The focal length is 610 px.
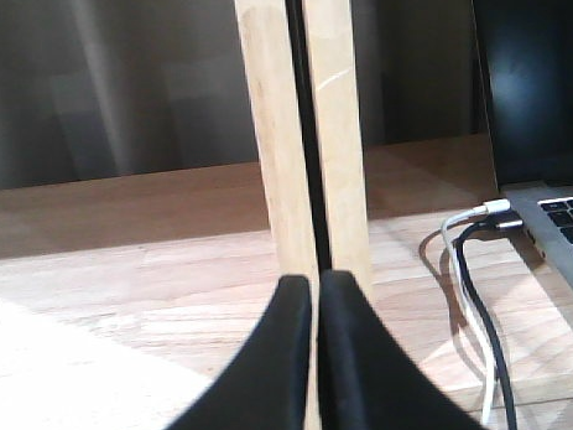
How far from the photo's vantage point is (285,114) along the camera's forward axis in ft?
0.693

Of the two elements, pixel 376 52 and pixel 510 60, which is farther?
pixel 376 52

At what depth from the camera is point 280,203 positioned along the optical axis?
235 millimetres

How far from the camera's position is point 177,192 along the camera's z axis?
1.778 feet

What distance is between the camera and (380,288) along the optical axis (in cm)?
39.3

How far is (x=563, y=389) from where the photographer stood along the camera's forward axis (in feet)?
1.016

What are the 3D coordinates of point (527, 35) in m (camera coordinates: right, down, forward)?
(0.177, -0.131, 0.435)

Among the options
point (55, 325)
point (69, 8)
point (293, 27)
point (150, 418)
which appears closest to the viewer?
point (293, 27)

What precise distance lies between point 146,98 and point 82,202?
138 millimetres

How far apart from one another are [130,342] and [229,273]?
79mm

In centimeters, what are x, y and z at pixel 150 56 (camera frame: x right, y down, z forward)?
(-13.5, -15.7, 60.6)

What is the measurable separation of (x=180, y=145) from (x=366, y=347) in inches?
22.83

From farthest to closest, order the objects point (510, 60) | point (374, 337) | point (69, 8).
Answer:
point (69, 8), point (510, 60), point (374, 337)

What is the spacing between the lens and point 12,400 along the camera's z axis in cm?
34.6

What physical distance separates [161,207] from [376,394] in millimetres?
458

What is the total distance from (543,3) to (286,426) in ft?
1.459

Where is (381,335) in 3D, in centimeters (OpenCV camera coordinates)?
(1.4, 1.7, 9.0)

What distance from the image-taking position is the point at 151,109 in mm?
632

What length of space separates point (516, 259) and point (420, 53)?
0.268m

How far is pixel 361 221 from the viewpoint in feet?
0.786

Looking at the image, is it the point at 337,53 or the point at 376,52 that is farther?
the point at 376,52

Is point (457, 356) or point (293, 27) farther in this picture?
point (457, 356)

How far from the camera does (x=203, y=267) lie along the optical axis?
429 mm
